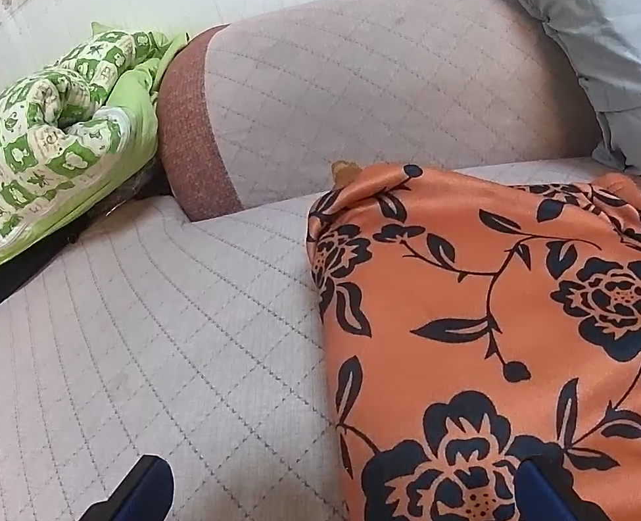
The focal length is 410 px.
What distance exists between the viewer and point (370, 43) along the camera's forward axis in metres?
0.398

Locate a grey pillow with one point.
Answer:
(640,21)

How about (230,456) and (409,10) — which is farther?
(409,10)

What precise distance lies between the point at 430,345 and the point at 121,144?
0.367m

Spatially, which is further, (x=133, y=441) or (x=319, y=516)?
(x=133, y=441)

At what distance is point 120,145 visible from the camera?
37.3 centimetres

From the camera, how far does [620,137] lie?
29.3 cm

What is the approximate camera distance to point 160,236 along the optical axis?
45.7 cm

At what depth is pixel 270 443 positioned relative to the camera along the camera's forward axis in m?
0.204

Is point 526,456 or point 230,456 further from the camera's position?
point 230,456

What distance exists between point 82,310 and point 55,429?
15.2 cm

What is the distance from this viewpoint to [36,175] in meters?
0.343

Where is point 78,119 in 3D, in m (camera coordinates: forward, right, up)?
(0.409, -0.290, 0.186)

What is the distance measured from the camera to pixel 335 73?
0.406m

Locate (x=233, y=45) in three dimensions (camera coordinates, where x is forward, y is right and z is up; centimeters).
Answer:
(44.2, -10.7, 27.1)

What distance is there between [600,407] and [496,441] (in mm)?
49

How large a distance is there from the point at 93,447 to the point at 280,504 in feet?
0.500

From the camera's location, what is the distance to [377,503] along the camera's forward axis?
121 mm

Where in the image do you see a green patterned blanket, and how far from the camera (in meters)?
(32, 179), 0.345 meters

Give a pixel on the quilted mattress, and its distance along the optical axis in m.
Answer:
(212, 351), 0.275 m
